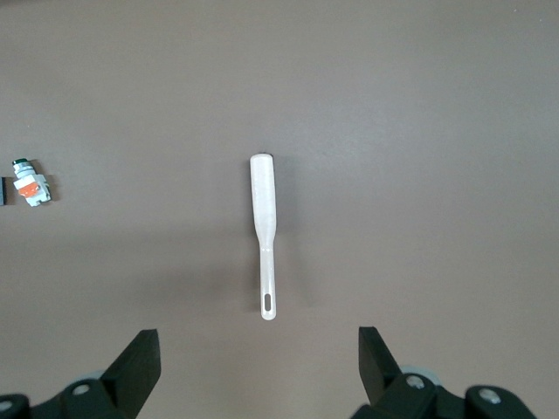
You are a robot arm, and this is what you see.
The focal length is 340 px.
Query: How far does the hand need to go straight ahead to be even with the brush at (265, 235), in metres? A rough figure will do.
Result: 0.41
